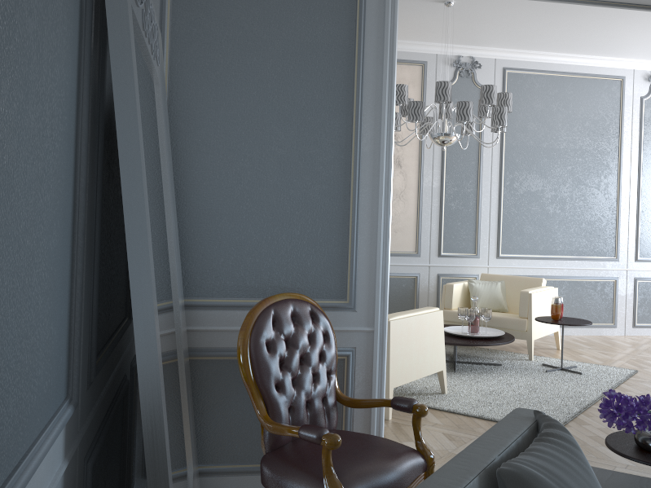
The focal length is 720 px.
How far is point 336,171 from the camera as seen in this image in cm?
295

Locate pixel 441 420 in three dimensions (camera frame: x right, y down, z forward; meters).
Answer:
(0.64, 0.98, 4.05)

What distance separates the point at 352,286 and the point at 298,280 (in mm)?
222

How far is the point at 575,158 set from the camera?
7011 mm

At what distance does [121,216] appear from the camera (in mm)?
2137

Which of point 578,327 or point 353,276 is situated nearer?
point 353,276

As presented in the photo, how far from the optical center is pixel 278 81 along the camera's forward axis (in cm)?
289

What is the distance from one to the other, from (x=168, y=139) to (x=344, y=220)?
78cm

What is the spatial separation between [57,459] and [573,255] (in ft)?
21.2

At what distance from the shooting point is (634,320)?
7195 mm

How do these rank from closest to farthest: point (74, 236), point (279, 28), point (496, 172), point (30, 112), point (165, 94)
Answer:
point (30, 112) → point (74, 236) → point (165, 94) → point (279, 28) → point (496, 172)

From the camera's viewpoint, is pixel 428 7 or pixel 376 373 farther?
pixel 428 7

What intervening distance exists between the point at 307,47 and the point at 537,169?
15.0 feet

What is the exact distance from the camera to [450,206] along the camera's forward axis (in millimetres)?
6828

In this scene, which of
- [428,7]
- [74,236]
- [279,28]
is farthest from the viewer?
[428,7]

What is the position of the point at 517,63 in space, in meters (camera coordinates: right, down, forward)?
(1.86, -1.74, 6.87)

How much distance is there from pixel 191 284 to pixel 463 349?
147 inches

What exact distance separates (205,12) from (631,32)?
4474mm

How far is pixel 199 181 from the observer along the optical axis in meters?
2.86

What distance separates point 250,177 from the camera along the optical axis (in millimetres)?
2892

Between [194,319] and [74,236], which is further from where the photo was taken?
[194,319]

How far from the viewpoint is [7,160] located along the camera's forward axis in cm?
90

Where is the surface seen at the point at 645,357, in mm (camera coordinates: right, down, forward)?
(2707, 956, 6092)
